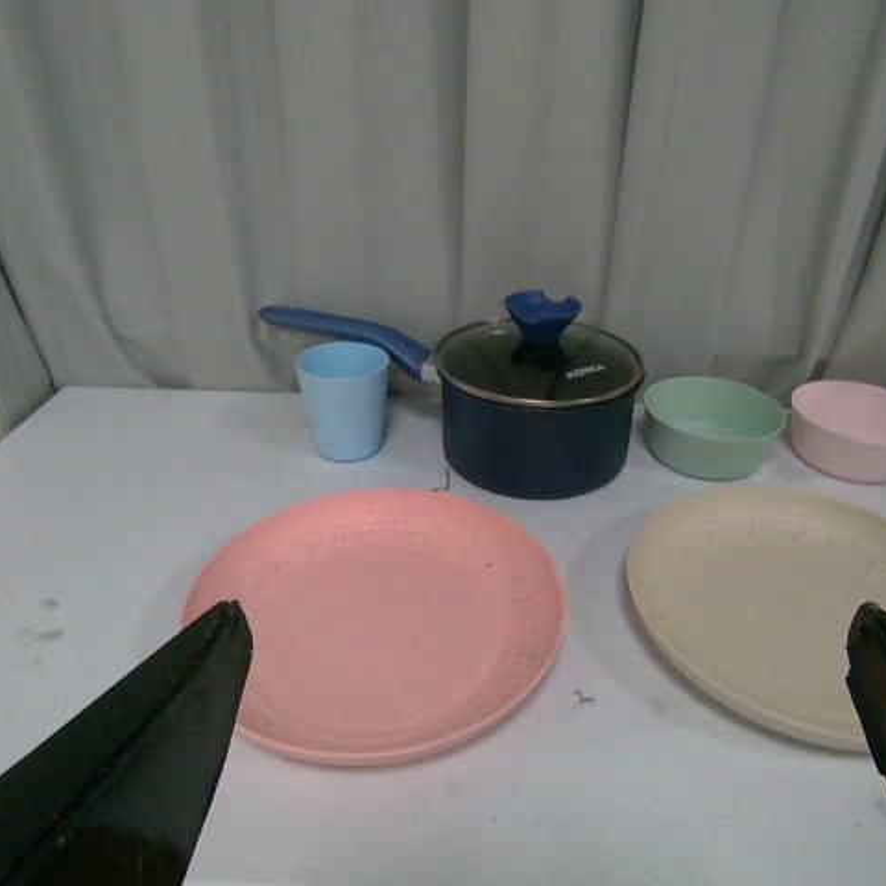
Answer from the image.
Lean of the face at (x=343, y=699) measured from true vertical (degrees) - 89°
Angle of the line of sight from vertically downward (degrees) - 60°
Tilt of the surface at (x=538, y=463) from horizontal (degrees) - 84°
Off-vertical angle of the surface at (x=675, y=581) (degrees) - 72°
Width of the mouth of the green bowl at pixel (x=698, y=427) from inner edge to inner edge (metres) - 0.11 m
